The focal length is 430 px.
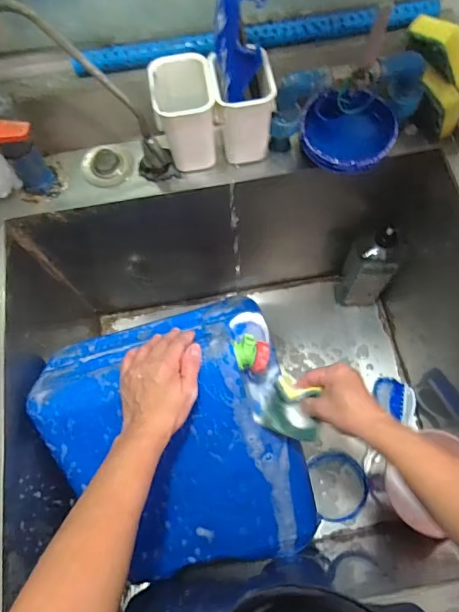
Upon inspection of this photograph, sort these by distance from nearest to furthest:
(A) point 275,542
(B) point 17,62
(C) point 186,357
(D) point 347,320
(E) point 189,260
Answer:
(C) point 186,357 → (B) point 17,62 → (A) point 275,542 → (D) point 347,320 → (E) point 189,260

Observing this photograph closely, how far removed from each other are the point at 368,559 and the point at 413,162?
0.68 metres

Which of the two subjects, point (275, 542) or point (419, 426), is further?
point (419, 426)

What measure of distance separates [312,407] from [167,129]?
0.38 metres

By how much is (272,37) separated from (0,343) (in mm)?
524

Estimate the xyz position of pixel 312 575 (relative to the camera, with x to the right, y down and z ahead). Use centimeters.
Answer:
(13.2, 43.0, 67.0)

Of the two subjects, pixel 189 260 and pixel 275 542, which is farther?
pixel 189 260

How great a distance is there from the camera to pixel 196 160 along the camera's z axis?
59.0 cm

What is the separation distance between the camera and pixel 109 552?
350mm

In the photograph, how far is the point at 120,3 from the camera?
53.5 centimetres

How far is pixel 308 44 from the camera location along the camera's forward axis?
23.21 inches

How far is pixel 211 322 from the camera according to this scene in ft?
1.91

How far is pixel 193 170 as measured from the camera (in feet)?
1.98

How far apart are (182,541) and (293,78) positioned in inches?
25.03

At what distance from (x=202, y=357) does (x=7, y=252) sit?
30.1 centimetres

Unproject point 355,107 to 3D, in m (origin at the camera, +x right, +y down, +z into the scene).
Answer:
(0.162, -0.254, 0.555)

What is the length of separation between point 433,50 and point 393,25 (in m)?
0.08

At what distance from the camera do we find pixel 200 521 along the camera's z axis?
0.60 m

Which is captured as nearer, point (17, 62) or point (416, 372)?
point (17, 62)

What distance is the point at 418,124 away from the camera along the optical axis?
0.61 meters

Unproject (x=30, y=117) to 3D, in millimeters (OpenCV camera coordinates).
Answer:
(-272, -257, 603)

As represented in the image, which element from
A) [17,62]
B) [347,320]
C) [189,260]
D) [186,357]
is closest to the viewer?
[186,357]

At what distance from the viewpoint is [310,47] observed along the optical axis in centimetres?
58.9
